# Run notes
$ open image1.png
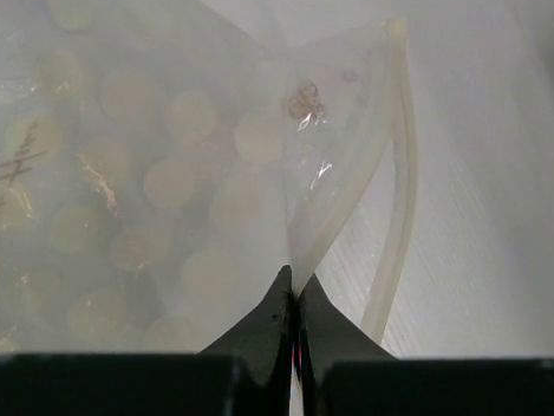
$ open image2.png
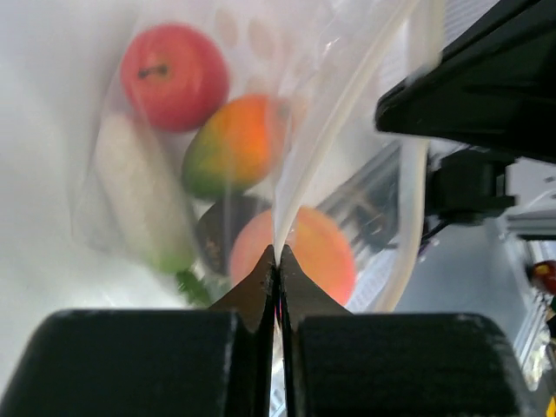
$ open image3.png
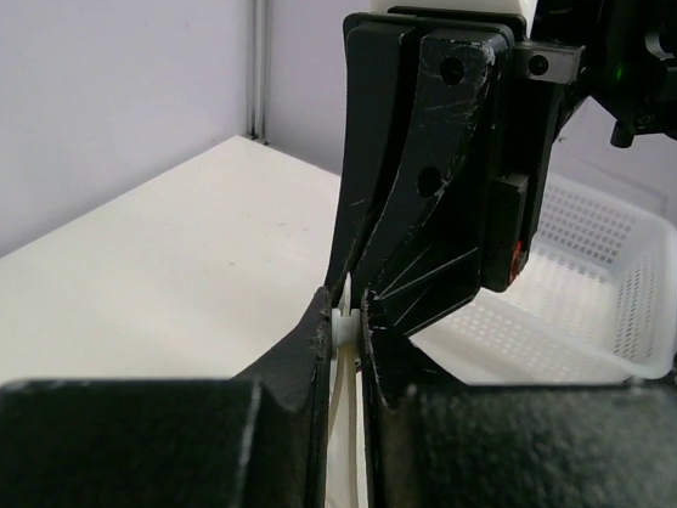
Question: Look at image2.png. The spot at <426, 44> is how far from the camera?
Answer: 0.136 m.

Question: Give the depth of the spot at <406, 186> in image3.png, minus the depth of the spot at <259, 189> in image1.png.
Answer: -0.129 m.

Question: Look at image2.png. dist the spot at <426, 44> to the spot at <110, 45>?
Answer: 0.265 m.

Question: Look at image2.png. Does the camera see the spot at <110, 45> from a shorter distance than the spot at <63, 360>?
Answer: Nope.

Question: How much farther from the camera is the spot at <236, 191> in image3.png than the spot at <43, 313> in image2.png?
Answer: 0.514 m.

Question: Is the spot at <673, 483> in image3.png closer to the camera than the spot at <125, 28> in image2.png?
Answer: Yep.

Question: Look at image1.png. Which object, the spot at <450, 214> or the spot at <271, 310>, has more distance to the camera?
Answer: The spot at <450, 214>.

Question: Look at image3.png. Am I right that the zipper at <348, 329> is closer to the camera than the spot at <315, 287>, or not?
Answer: Yep.

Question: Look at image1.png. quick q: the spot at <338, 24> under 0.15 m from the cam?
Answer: Nope.

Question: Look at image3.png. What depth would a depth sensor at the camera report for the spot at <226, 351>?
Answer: 0.524 m.

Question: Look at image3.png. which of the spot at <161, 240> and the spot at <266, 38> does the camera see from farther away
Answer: The spot at <266, 38>.

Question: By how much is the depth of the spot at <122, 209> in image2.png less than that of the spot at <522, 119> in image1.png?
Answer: 0.057 m.

